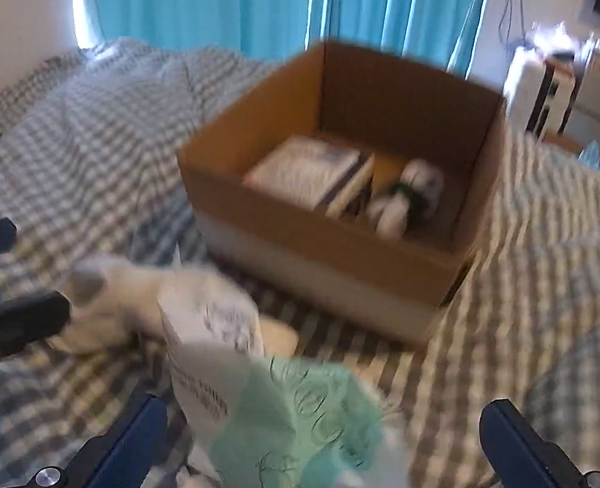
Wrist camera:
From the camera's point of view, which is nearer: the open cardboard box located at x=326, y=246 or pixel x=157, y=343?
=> open cardboard box located at x=326, y=246
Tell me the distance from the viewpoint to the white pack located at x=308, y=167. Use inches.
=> 11.2
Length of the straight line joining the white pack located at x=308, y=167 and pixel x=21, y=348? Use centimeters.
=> 22.8
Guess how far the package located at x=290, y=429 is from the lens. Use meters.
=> 0.113
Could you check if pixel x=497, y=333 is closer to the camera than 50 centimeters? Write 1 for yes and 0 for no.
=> 1
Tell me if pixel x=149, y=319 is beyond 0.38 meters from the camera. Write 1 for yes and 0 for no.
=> 0
